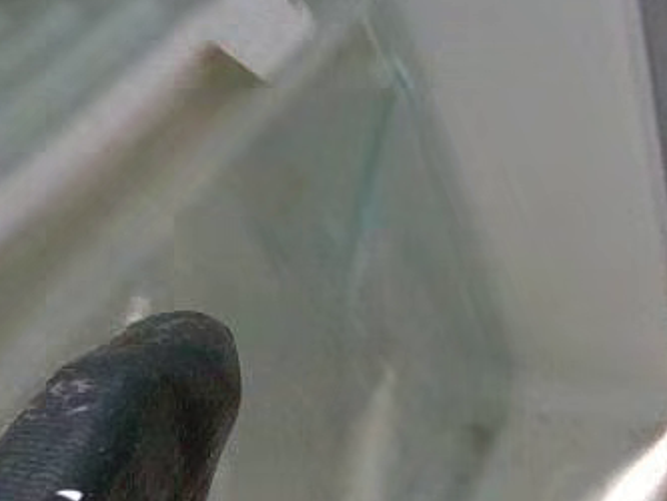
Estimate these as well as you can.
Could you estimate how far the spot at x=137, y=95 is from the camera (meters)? About 0.193 m from the camera.
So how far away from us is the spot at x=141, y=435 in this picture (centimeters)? That's 7.2 cm.
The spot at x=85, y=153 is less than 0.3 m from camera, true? yes
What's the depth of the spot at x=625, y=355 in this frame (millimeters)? I'd say 340 mm.
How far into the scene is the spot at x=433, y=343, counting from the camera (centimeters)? Roughly 33.6 cm.
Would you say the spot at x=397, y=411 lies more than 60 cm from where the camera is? no
